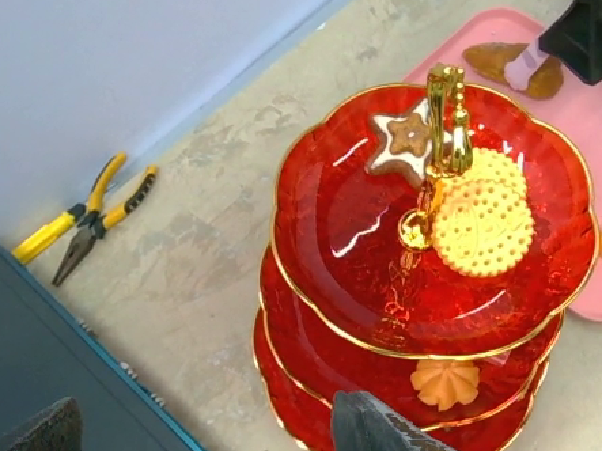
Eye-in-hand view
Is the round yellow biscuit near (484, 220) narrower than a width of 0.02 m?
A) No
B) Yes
A)
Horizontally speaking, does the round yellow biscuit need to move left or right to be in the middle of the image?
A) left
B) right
A)
